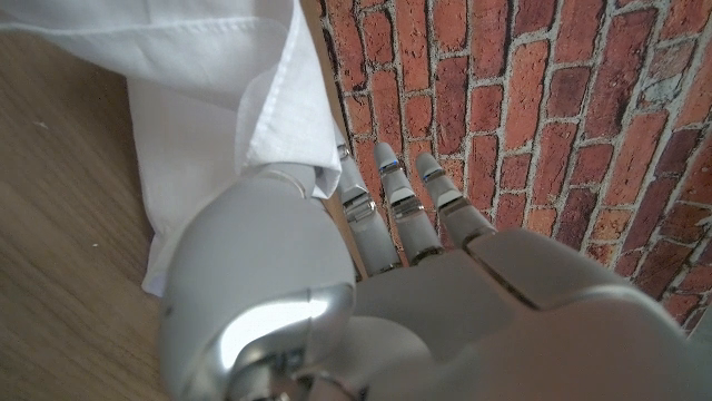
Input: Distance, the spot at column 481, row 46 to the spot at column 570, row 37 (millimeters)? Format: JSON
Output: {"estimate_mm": 138}
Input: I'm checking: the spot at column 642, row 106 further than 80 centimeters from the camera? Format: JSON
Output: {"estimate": false}
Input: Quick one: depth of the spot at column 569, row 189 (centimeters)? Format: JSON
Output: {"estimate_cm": 55.7}
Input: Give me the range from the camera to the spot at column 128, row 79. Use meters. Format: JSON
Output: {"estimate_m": 0.195}
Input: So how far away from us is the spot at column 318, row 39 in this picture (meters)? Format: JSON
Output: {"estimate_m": 0.507}
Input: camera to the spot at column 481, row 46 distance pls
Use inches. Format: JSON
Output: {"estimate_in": 18.3}
